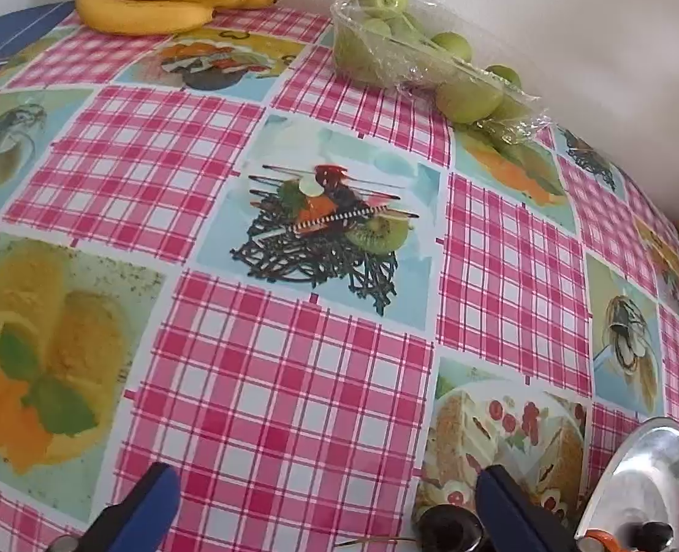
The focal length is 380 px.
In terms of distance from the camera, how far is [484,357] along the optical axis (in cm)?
18.3

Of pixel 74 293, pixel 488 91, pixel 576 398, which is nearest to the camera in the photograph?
pixel 74 293

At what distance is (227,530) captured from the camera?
0.379 feet

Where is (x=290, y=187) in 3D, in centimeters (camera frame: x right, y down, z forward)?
(-2.6, -4.9, 20.1)

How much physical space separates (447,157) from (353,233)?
106mm

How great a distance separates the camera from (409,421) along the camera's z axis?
0.16 metres

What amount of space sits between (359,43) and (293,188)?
0.12m

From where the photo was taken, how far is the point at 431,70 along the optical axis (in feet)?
0.77

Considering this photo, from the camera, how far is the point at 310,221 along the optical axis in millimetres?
194

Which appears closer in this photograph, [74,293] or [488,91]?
[74,293]

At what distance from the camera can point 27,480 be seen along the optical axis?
0.326 feet

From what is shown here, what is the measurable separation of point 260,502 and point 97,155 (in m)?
0.21

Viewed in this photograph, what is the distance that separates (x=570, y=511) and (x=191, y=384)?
21.6 centimetres

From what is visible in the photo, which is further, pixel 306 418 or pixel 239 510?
pixel 306 418

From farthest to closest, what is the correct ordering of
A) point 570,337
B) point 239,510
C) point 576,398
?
point 570,337
point 576,398
point 239,510

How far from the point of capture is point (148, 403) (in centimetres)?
13.2

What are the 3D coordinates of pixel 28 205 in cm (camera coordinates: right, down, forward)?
(-17.1, -5.1, 15.7)

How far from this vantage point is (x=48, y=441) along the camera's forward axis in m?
0.11

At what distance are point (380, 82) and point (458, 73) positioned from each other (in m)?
0.06

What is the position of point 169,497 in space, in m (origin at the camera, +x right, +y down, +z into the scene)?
(-0.045, 0.056, 0.079)

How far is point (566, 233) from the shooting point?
0.837 feet

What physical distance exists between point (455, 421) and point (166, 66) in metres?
0.30
